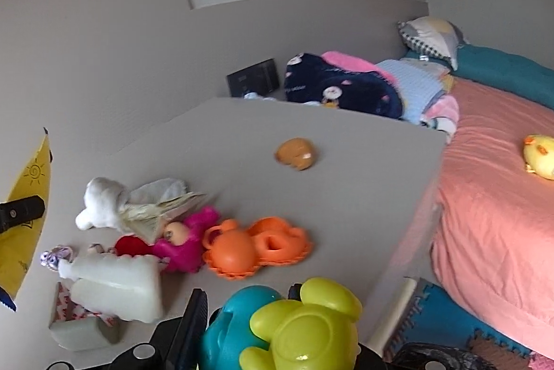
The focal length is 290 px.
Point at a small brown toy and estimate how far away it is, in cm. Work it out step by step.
Pixel: (296, 152)
Edge pixels: (280, 145), (315, 160)
Size in pixels = sqrt((315 - 280)^2 + (160 - 145)^2) = 38 px
Physical size: about 4.4 cm
Depth = focal length * physical size / size in pixels = 290 * 4.4 / 38 = 33.6 cm
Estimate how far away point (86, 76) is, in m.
0.411
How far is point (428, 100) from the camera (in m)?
0.770
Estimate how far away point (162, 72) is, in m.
0.515
